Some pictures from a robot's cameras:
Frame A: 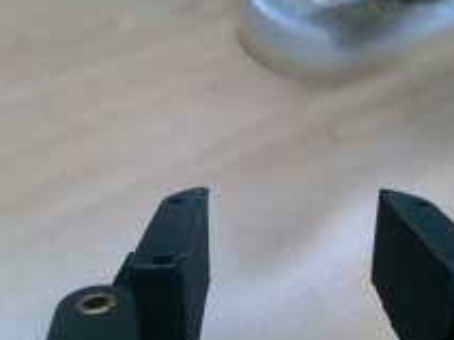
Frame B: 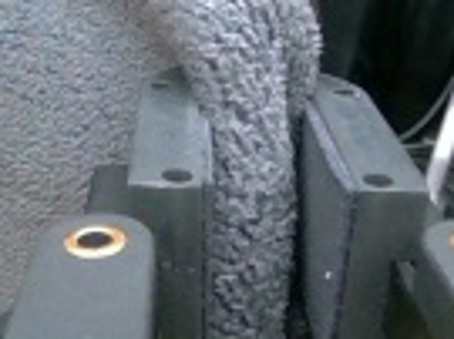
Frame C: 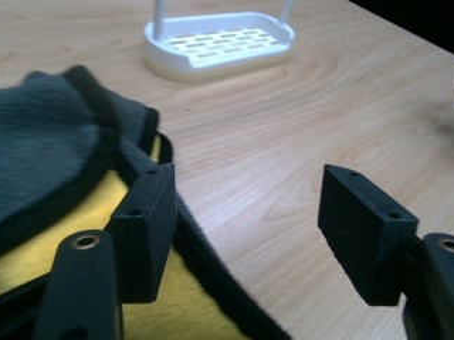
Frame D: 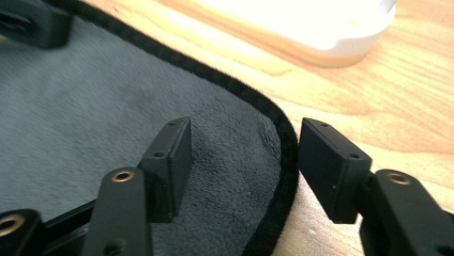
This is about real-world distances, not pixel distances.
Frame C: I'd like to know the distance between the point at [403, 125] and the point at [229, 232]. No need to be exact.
About 22 cm, straight-line.
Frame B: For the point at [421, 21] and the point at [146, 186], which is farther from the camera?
I think the point at [421, 21].
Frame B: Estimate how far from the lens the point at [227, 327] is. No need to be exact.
I'd estimate 9 cm.
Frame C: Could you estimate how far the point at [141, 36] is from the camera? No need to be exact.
Estimated at 31 cm.
